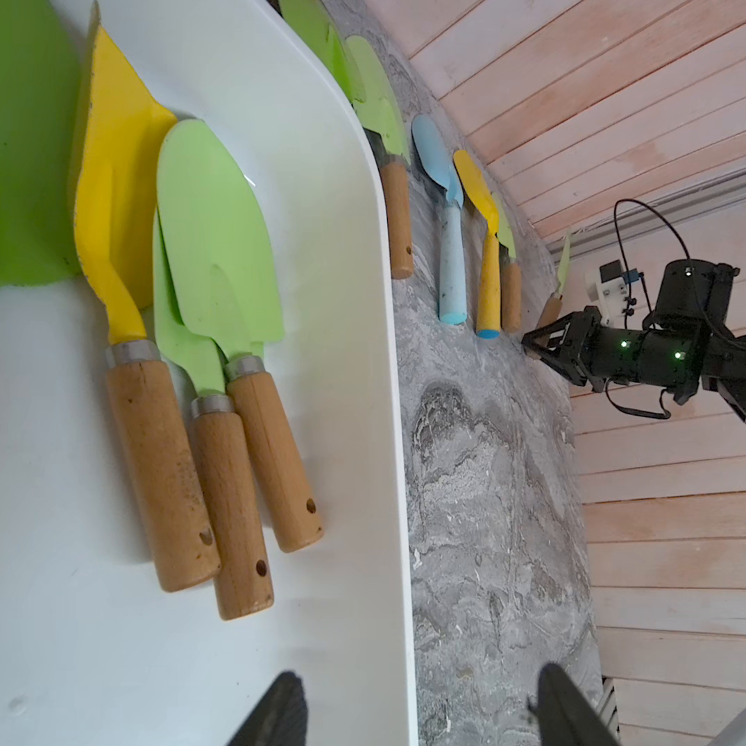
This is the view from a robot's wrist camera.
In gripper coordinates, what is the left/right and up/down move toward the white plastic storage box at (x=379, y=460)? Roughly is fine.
1 inch left / 1 inch down.
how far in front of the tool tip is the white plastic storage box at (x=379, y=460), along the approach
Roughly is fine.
About 5 inches.
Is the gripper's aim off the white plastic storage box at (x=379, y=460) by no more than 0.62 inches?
no
